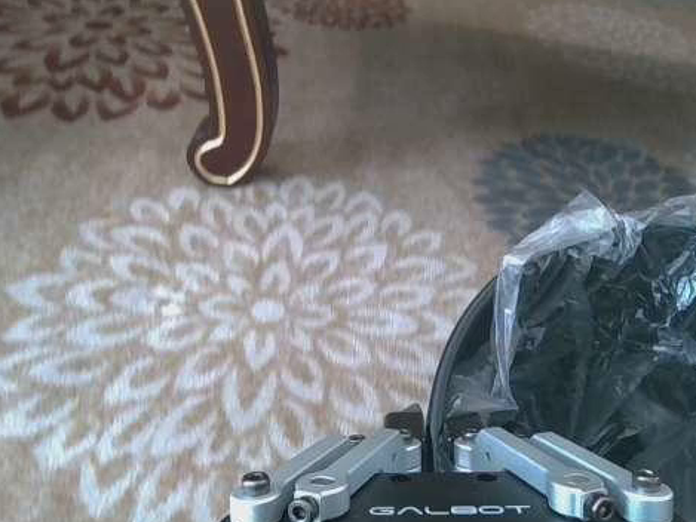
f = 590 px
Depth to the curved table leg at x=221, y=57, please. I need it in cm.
Close to 60.4 cm.
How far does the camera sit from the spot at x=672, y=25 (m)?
Its depth is about 1.364 m.
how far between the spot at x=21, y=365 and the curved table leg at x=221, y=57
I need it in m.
They're about 0.338 m apart.
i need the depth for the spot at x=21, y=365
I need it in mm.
Looks like 496 mm.
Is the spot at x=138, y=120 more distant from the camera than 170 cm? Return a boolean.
False
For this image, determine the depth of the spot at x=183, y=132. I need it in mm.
That's 781 mm.
